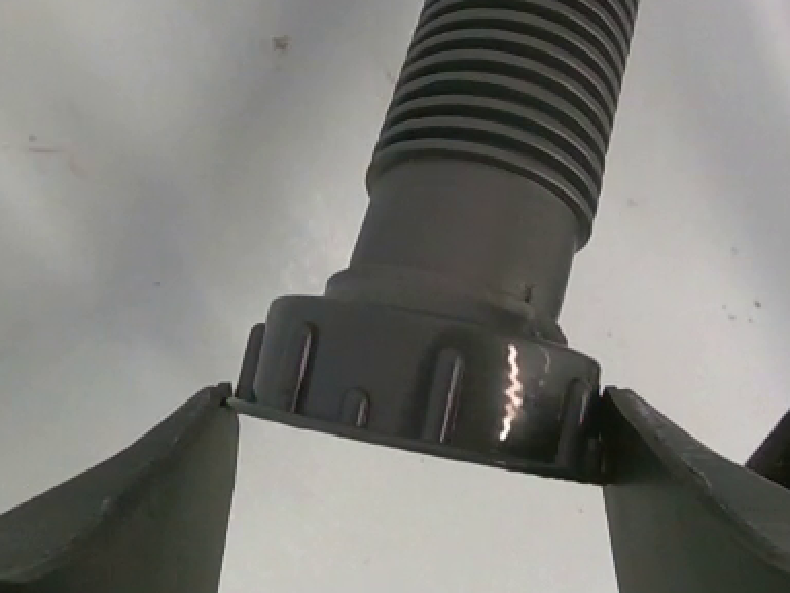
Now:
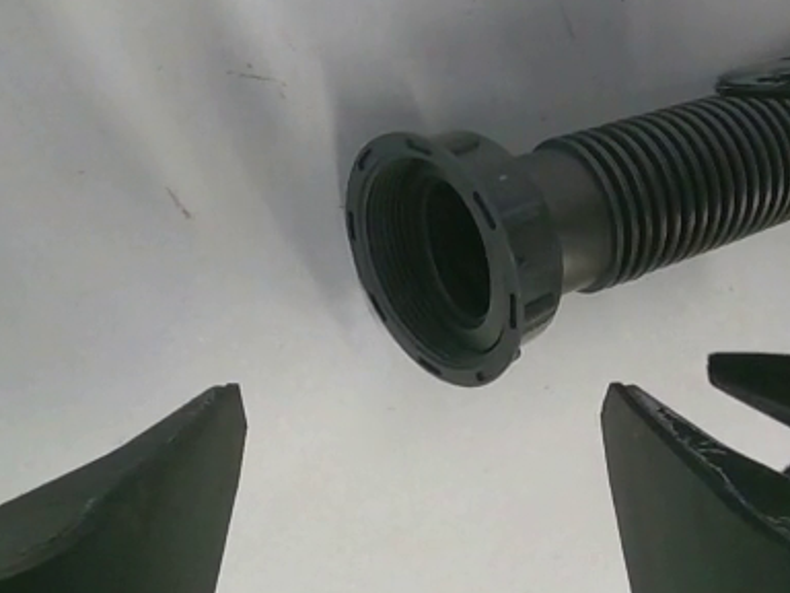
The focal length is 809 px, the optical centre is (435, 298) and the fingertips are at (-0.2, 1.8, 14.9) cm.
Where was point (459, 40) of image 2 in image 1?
[271, 98]
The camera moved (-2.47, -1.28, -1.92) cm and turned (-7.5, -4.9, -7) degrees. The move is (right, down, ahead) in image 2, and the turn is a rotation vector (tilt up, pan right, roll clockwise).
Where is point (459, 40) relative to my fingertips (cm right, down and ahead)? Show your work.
Same point in image 1: (271, 98)
Lens distortion: small
Corrected for the turn = (271, 98) rotated by (7.5, 4.9, 7) degrees = (369, -30)
Shift in x = 369 - 459 = -90 px
Pixels from centre = 369 - 435 = -66 px
Depth = (focal length × move right - pixels from centre × move ahead) / shift = (809 × (-2.47) - (-66) × (-1.92)) / (-90) = (-1998.23 - 126.72) / (-90) = -2124.95 / (-90) = 23.6 cm
Right of the camera = (x - centre x) × depth / focal length = (459 - 435) × 23.6 / 809 = 0.7 cm
Down from the camera = (y - centre y) × depth / focal length = (40 - 298) × 23.6 / 809 = -7.5 cm
From the fingertips = (right, down, depth) - fingertips = (0.7, -7.5, 23.6) - (-0.2, 1.8, 14.9) = (0.9, -9.3, 8.7) cm
Is that point where the fingertips would close? no
